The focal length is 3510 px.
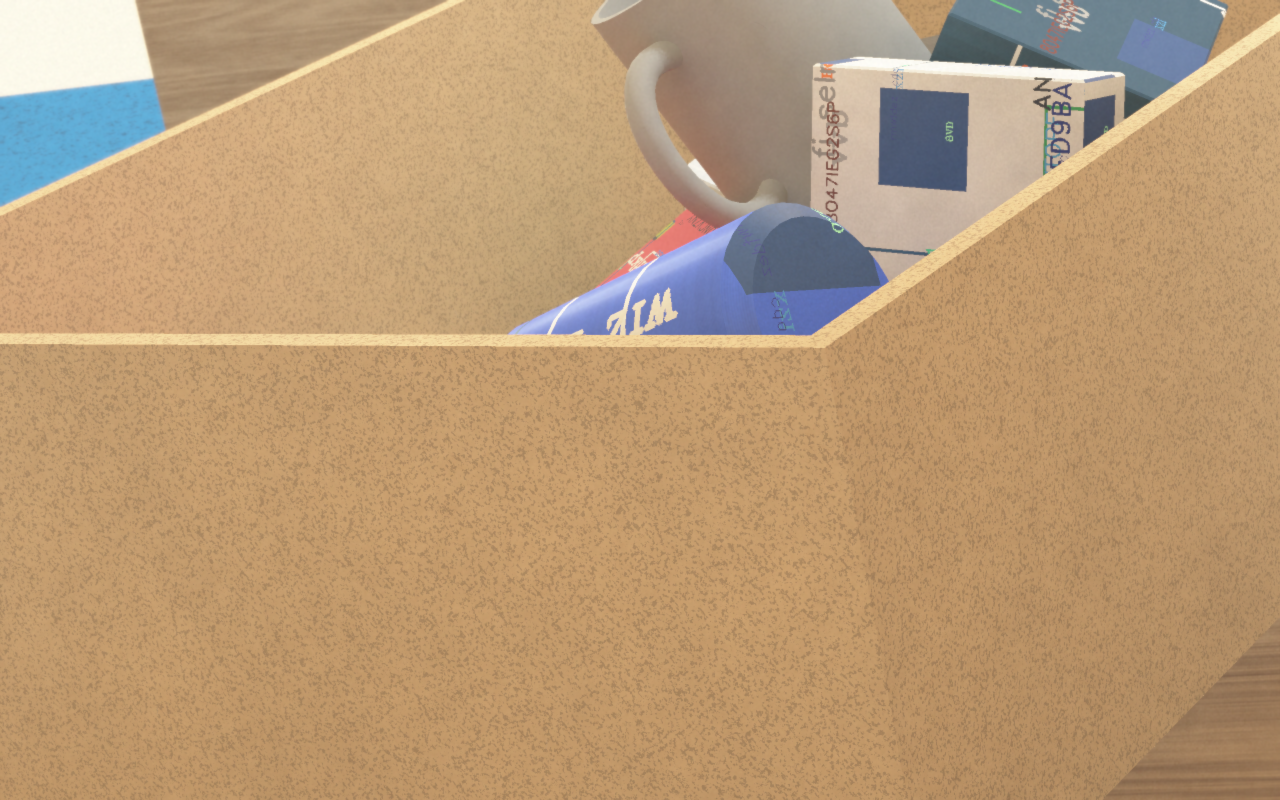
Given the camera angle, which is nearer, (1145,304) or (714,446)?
(714,446)

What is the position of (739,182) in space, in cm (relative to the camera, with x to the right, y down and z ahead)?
(3.2, -7.1, 113.9)

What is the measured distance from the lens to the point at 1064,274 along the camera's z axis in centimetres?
95.6

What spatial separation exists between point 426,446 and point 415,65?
0.444 meters

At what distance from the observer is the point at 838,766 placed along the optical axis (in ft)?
2.941

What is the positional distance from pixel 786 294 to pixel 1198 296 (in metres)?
0.159

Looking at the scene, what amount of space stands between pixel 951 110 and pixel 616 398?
0.197m

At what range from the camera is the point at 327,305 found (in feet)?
4.299

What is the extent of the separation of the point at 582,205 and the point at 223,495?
487 millimetres

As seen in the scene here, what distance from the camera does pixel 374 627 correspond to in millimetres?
967

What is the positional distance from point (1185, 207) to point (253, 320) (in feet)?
1.295

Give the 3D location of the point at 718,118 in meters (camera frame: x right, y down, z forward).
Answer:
(0.025, -0.090, 1.125)

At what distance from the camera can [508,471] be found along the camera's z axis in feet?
3.021

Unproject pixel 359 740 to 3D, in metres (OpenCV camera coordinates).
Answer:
(-0.079, 0.096, 0.986)

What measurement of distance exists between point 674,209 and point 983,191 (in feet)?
1.553

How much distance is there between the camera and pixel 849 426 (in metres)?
0.862

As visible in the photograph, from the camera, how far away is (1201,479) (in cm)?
103.0

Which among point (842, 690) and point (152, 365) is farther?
point (152, 365)

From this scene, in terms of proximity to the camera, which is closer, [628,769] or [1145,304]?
[628,769]

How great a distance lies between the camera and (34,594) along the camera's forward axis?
103.7 cm

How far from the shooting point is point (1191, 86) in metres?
1.028
